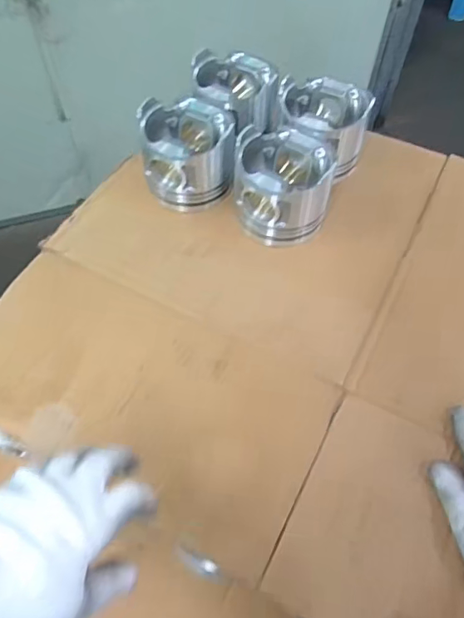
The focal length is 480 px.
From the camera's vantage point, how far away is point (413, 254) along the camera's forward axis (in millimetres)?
558

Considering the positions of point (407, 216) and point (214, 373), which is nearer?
point (214, 373)

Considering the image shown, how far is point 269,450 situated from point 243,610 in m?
0.173

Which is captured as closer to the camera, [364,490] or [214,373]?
[364,490]

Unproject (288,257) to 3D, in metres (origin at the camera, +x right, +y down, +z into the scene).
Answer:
(0.067, -0.061, 0.558)

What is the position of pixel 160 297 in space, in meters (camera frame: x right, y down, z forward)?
(-0.082, -0.013, 0.543)

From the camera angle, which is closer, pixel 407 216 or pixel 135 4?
pixel 407 216

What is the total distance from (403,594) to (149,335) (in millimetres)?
335

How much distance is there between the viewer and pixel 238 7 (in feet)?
3.875

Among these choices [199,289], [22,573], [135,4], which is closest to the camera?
[22,573]

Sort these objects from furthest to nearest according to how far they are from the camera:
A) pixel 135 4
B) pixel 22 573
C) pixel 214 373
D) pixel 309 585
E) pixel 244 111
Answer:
pixel 135 4 → pixel 244 111 → pixel 214 373 → pixel 309 585 → pixel 22 573

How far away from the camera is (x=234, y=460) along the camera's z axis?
45.6cm

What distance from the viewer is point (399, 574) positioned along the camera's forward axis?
403 mm

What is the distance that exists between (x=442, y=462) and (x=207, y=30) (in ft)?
3.831

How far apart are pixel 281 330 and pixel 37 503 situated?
0.982ft

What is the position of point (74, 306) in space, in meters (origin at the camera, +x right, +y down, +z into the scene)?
(-0.176, -0.003, 0.534)

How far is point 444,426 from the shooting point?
18.01 inches

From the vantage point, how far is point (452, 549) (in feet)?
1.339

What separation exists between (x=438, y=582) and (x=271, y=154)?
0.464 metres

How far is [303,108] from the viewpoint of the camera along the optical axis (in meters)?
0.622

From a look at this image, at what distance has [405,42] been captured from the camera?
1.465 meters

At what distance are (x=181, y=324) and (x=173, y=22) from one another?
982mm

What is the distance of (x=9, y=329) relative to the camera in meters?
0.522
